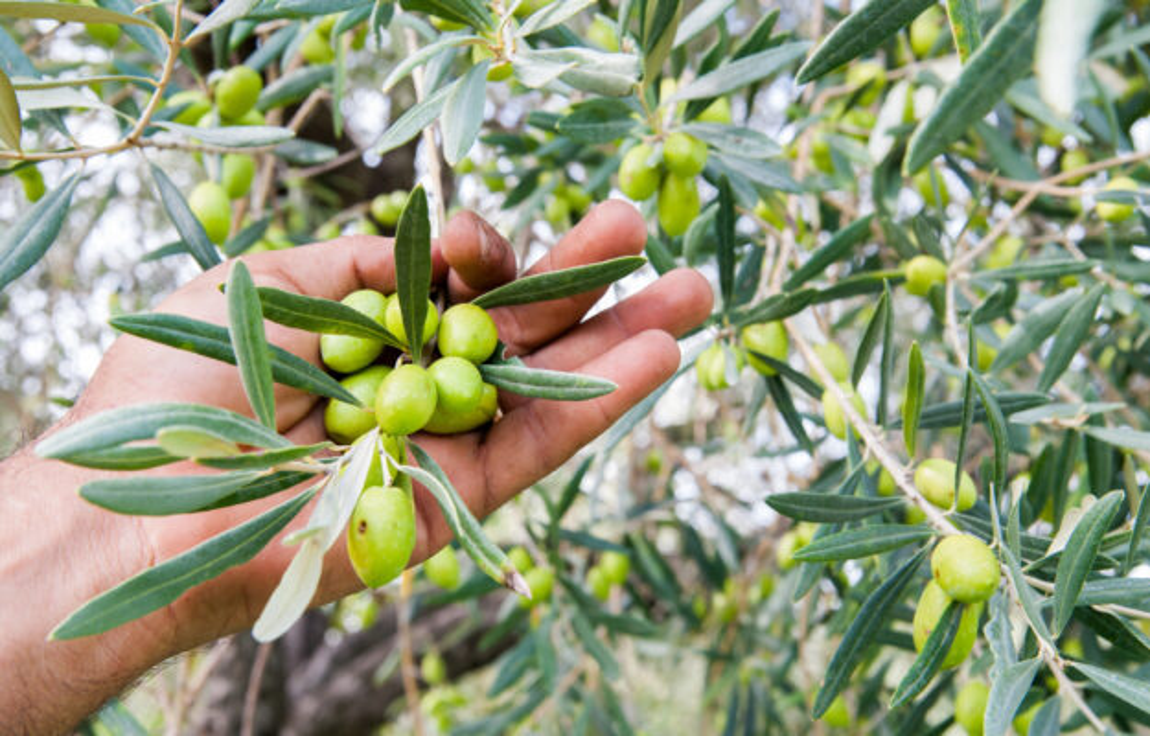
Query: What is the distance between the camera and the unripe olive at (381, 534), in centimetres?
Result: 25.8 centimetres.
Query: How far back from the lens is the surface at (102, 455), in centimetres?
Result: 23.9 centimetres.
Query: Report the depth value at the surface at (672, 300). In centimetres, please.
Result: 38.1 centimetres.
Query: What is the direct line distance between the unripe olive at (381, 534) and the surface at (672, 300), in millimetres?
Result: 162 millimetres.
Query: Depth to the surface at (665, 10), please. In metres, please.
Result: 0.316 metres.
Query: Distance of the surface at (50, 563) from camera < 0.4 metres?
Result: Yes.
